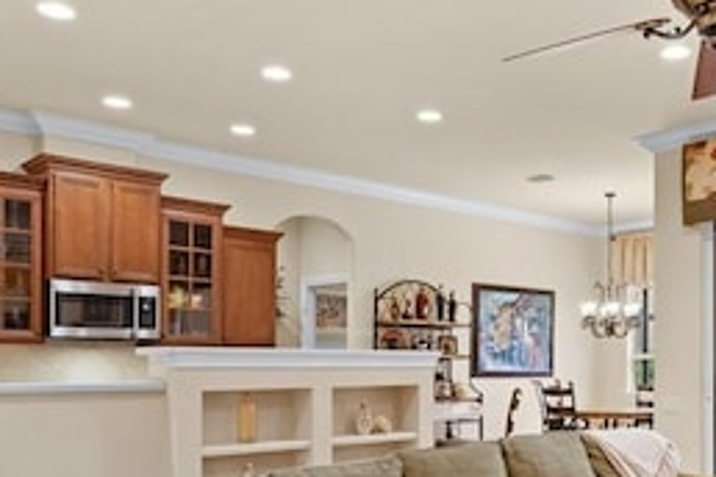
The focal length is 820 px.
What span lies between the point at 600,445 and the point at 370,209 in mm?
4171

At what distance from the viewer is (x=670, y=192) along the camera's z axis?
5.76 meters

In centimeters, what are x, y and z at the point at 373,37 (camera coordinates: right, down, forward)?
(12, -101, 448)

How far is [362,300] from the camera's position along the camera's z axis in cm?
774

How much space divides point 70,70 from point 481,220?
15.0 feet

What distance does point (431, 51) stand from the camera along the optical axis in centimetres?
458

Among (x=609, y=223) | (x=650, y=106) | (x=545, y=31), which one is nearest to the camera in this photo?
(x=545, y=31)

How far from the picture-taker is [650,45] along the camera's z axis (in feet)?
14.0

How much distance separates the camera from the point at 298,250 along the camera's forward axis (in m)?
9.63

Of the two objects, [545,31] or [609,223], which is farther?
[609,223]

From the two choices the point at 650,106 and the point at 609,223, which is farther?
the point at 609,223

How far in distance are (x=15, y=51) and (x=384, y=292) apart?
3747 mm

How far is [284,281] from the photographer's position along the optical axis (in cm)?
889

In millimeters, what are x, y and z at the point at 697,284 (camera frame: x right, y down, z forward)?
(2405, 308, 5457)

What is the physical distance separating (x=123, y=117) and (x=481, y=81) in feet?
8.43

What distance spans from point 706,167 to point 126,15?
3711mm

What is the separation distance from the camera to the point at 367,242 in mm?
7810

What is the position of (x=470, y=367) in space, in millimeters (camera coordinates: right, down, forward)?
(1189, 1348, 8346)

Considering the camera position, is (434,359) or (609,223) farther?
(609,223)

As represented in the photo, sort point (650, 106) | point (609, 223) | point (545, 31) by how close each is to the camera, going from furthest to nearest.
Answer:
point (609, 223)
point (650, 106)
point (545, 31)

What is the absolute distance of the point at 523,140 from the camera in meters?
6.21

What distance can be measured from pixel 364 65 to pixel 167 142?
2.42 m

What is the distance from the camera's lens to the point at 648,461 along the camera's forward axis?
4074mm
